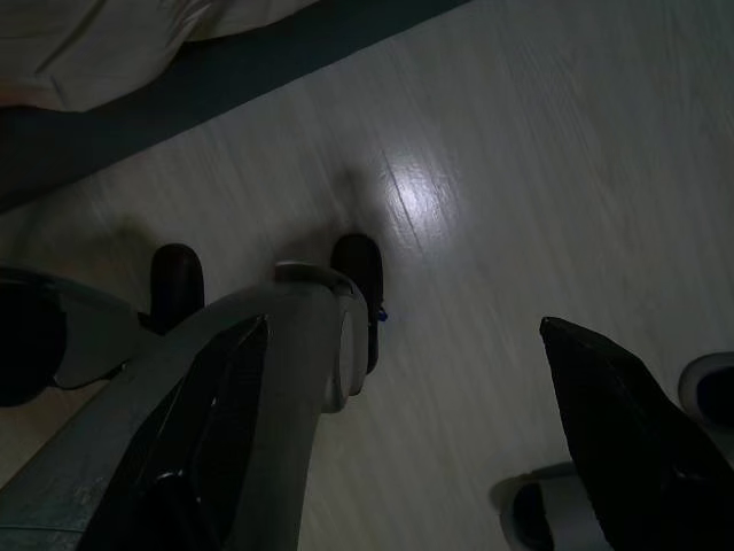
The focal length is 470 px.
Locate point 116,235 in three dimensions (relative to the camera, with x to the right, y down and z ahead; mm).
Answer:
(-353, -48, 650)

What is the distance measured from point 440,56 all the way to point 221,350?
1.948 feet

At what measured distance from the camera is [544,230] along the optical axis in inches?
24.07

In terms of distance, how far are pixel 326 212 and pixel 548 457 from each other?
460 mm

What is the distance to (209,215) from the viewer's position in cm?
63.2

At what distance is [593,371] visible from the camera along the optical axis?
9.0 centimetres

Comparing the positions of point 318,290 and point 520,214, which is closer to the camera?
point 318,290

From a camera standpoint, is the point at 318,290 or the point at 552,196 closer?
the point at 318,290

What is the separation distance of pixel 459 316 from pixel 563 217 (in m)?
0.190

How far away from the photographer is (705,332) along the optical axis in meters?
0.612

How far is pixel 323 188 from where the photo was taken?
2.070 ft

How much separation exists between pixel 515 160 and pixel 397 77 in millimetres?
188

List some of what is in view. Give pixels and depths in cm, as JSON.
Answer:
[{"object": "pale floor", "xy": [552, 148], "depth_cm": 59.8}]

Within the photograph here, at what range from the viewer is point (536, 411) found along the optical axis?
647mm

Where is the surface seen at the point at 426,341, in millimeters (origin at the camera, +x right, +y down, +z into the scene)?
(82, 100, 654)

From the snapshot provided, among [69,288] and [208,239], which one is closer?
[69,288]

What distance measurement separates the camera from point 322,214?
637mm

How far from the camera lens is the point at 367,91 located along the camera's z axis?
2.001ft
